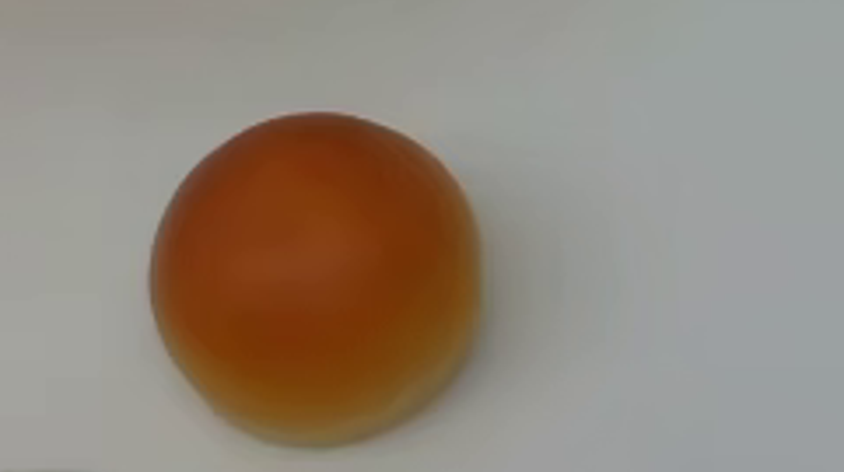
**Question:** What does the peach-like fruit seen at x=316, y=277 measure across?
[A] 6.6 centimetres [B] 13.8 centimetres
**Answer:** [A] 6.6 centimetres

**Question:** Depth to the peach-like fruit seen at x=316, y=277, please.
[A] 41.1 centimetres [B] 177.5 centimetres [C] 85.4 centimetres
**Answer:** [A] 41.1 centimetres

